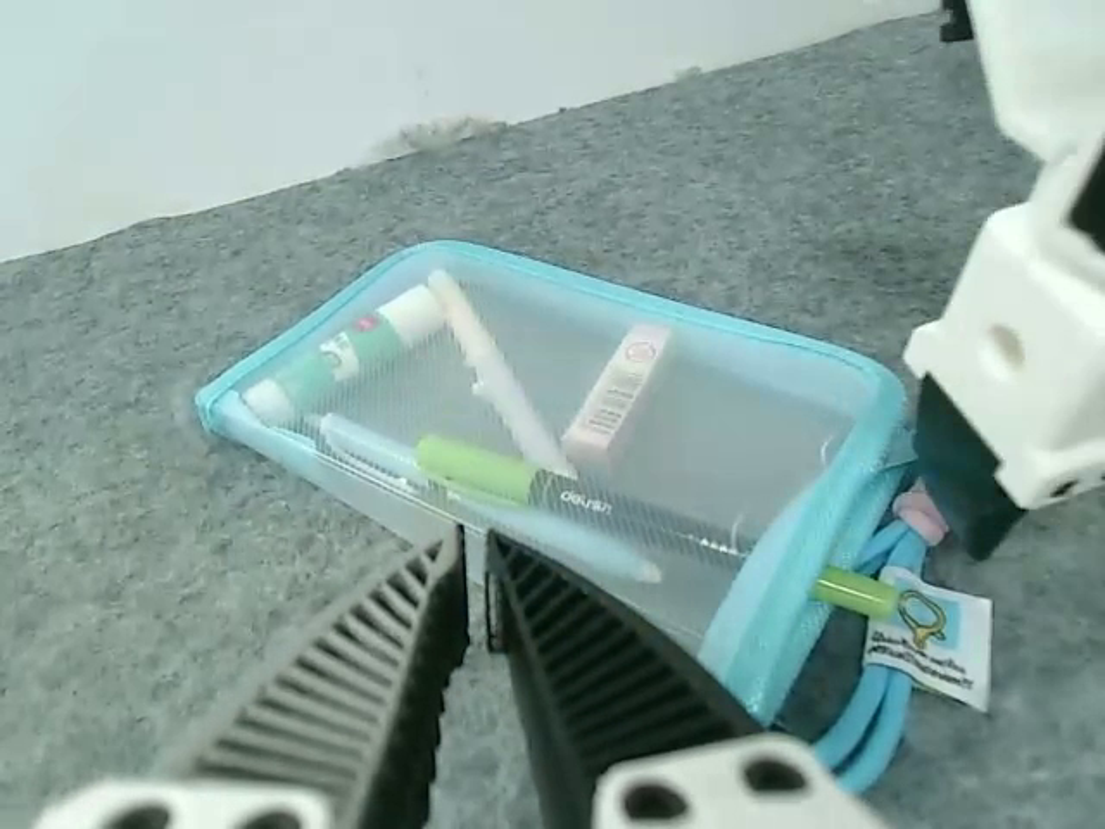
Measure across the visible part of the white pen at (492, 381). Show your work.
True size: about 1.8 cm
Edges: (474, 393), (512, 369)
Size in pixels = sqrt((512 - 474)^2 + (393 - 369)^2) = 45 px
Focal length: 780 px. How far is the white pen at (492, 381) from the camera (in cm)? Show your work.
Distance from the camera = focal length * true size / size in pixels = 780 * 1.8 / 45 = 31.2 cm
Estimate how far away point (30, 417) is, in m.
0.331
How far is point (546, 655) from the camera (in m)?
0.099
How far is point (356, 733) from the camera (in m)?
0.084
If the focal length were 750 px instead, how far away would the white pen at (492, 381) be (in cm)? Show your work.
Distance from the camera = focal length * true size / size in pixels = 750 * 1.8 / 45 = 30.0 cm
